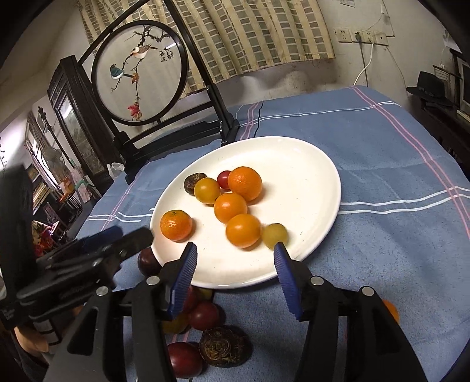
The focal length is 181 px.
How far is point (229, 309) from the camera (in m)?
0.152
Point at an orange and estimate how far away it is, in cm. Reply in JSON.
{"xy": [243, 230], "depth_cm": 17.1}
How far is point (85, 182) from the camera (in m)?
1.402
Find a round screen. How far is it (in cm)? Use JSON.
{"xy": [140, 72], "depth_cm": 31.6}
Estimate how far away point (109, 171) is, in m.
1.124
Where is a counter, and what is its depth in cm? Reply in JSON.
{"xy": [382, 164], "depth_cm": 19.7}
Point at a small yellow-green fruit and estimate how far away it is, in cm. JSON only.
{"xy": [275, 235], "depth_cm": 16.6}
